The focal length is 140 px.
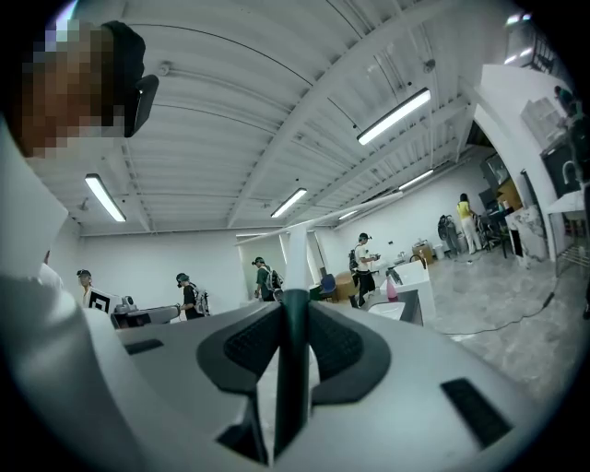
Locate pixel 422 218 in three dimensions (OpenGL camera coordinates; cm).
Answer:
(388.8, 48.1, -332.1)

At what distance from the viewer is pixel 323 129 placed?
1.627m

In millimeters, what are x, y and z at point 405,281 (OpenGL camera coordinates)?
(2120, -899, -2177)

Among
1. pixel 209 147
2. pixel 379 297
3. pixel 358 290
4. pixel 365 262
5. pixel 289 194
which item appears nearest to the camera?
pixel 379 297

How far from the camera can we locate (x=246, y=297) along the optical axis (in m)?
3.280

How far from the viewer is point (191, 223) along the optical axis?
114.51 inches

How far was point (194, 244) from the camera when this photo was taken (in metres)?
3.019

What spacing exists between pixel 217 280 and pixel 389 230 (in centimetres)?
533.3

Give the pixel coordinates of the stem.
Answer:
(298, 246)

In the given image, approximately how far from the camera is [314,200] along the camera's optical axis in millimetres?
3597

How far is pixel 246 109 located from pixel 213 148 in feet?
2.158

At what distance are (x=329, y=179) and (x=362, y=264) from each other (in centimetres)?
196.9

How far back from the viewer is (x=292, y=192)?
308.1 cm

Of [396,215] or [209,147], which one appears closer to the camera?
[209,147]

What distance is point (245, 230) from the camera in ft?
13.041

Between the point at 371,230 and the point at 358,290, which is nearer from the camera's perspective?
the point at 358,290

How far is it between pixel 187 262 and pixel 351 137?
4.185m

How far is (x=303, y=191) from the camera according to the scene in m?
2.493
